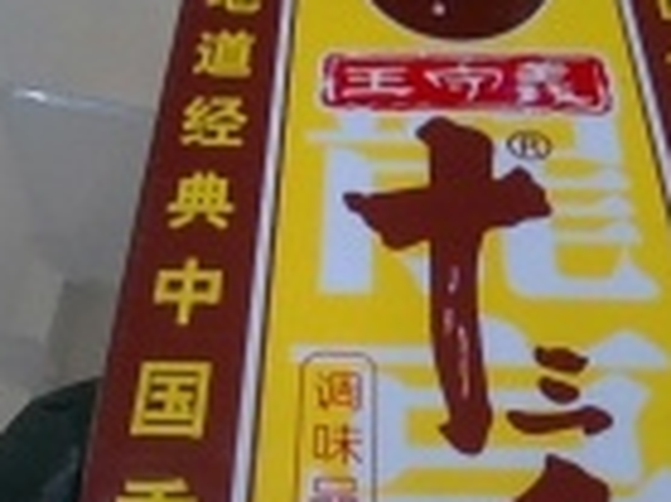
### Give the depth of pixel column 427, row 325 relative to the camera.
0.087 m

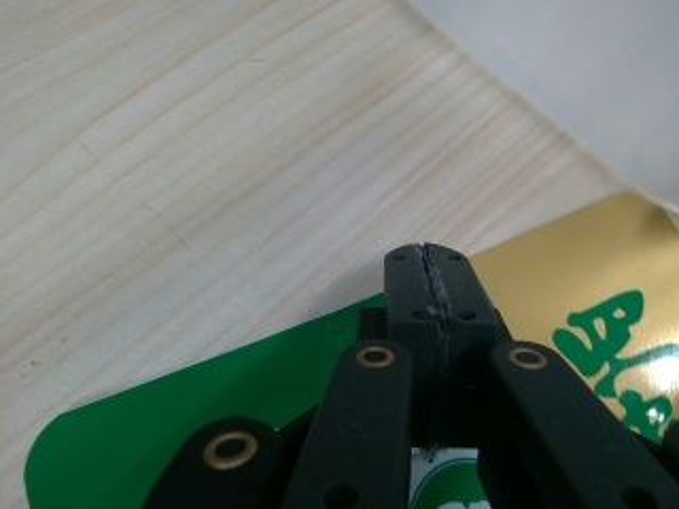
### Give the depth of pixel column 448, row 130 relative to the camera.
0.134 m

